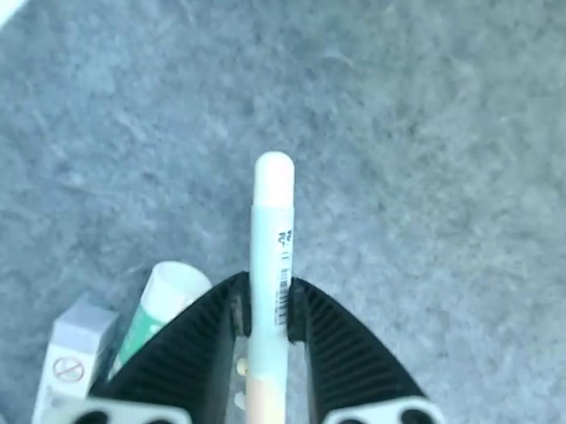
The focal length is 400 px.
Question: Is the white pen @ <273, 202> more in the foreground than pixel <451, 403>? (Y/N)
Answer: Y.

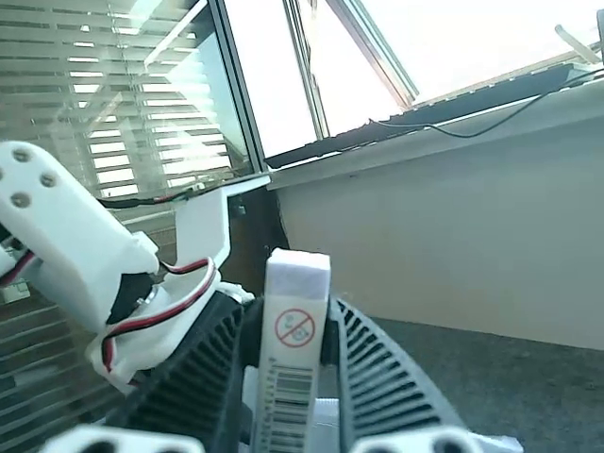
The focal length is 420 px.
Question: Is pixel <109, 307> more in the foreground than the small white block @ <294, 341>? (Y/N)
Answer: N.

